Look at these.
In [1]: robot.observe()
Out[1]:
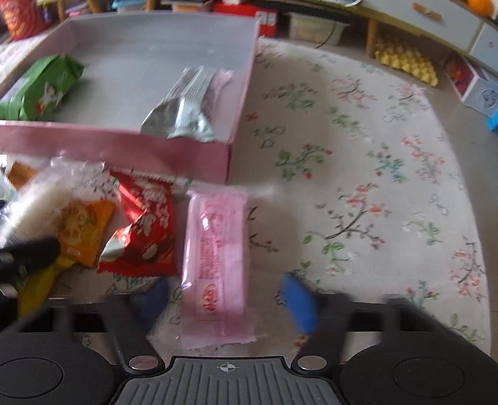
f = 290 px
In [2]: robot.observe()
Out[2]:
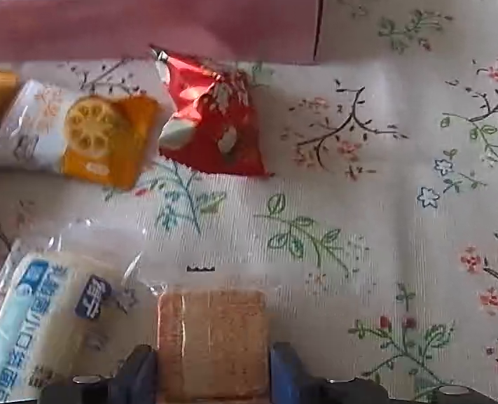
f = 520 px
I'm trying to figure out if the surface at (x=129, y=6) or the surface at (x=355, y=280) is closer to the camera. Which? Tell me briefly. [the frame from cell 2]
The surface at (x=355, y=280).
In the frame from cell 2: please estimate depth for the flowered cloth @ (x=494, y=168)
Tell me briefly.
It's about 8.3 inches away.
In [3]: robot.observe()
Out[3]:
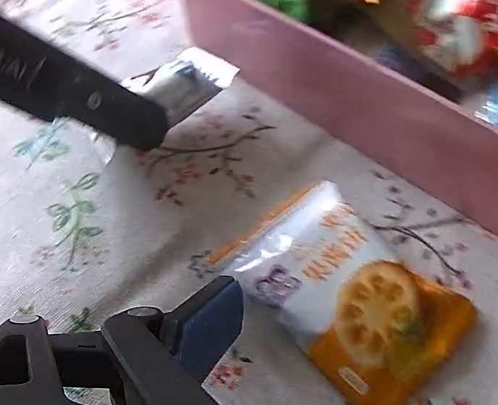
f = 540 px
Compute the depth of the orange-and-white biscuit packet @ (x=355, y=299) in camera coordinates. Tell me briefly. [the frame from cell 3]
It's roughly 6.0 inches from the lens.
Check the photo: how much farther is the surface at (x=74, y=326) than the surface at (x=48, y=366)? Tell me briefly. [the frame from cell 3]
by 3.4 inches
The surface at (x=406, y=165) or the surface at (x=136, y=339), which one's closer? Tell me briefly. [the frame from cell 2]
Pretty sure it's the surface at (x=136, y=339).
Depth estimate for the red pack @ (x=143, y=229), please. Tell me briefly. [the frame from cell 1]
Roughly 5.9 inches.
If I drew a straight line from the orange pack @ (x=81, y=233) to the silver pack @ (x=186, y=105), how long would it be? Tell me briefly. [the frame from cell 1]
Around 4.1 inches.
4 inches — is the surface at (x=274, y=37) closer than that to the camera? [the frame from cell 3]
no
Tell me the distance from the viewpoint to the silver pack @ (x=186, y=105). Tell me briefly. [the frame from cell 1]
I'd say 6.5 inches.
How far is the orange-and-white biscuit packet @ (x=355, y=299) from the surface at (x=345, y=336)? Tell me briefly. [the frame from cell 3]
Around 0.5 inches, point to point.
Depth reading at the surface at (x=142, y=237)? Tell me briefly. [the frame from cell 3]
The surface at (x=142, y=237) sits about 7.3 inches away.
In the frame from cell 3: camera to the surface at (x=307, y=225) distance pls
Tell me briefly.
The camera is 6.6 inches from the surface at (x=307, y=225).
